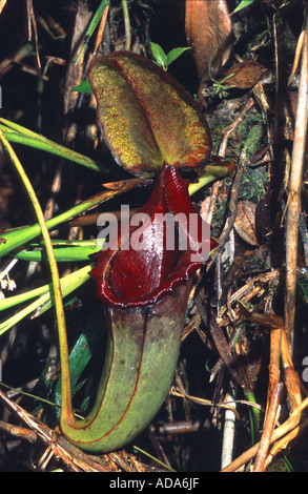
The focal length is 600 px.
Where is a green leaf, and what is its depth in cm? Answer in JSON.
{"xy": [61, 252], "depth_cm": 36.8}
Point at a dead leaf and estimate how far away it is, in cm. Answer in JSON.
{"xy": [246, 222], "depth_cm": 39.1}
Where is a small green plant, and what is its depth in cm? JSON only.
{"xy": [166, 57], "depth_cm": 38.4}
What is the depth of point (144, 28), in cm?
42.8
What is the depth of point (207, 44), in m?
0.39
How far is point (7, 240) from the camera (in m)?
0.35
